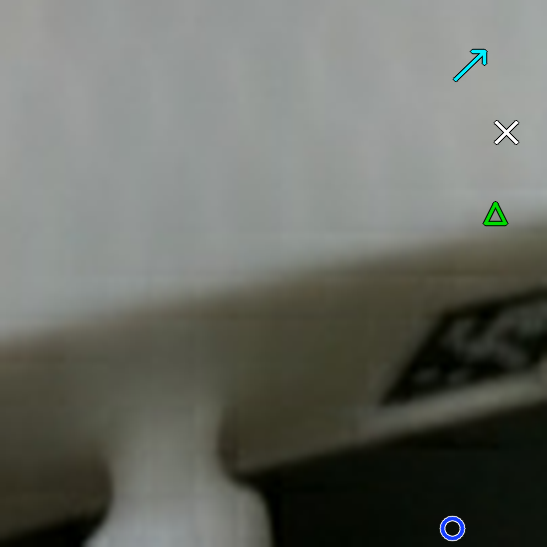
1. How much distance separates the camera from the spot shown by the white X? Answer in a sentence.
The scene depth at the spot shown by the white X is 73 millimetres.
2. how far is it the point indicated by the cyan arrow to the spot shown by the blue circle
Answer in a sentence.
The segment joining the point indicated by the cyan arrow and the spot shown by the blue circle has a length of 47 millimetres.
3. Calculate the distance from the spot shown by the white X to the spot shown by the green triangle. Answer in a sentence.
The segment joining the spot shown by the white X and the spot shown by the green triangle has a length of 4 millimetres.
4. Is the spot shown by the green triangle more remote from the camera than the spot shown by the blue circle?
no
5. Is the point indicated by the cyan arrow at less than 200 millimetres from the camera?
yes
